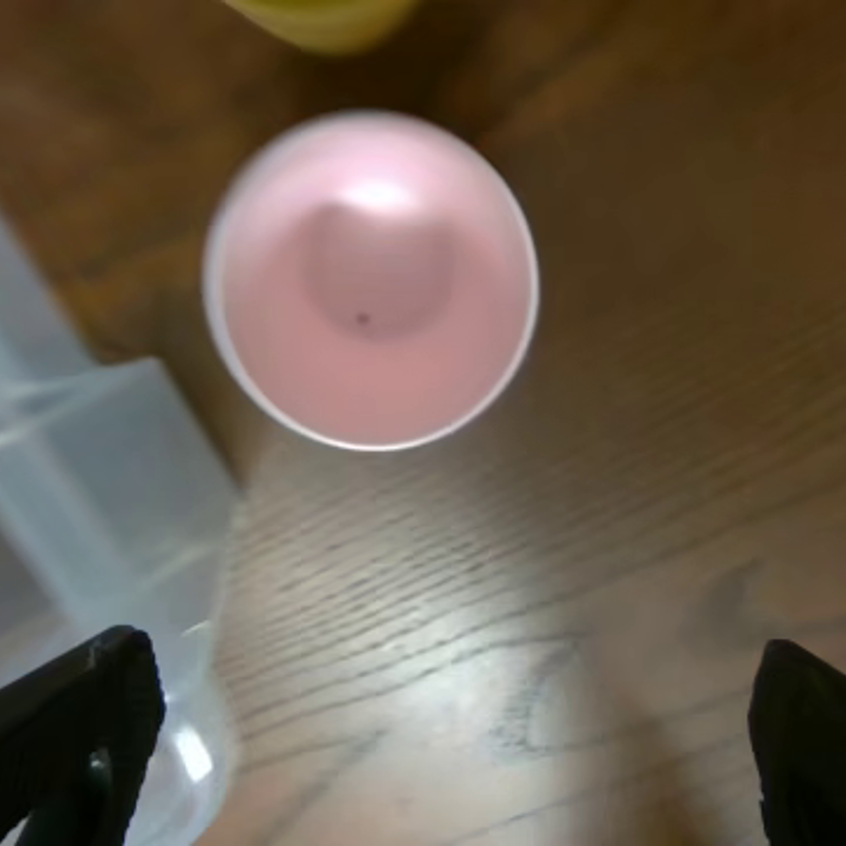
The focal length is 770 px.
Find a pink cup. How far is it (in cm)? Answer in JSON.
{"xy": [370, 247], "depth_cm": 25.4}
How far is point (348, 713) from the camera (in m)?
0.298
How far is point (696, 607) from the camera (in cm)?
29.6
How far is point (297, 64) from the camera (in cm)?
23.9
